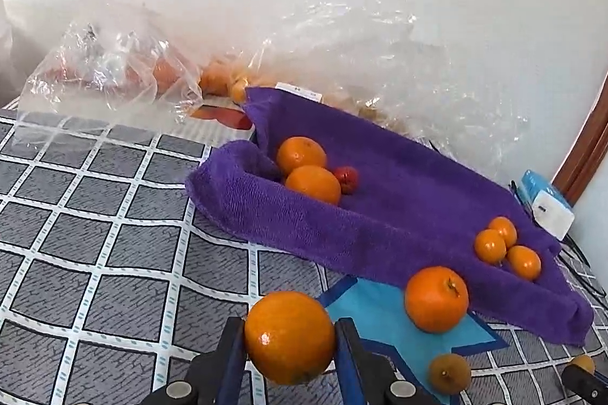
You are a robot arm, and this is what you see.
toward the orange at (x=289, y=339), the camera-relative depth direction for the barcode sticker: closer
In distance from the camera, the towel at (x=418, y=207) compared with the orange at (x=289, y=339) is farther.
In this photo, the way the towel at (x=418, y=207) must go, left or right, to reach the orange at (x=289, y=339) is left.
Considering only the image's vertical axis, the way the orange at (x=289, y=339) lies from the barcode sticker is down.
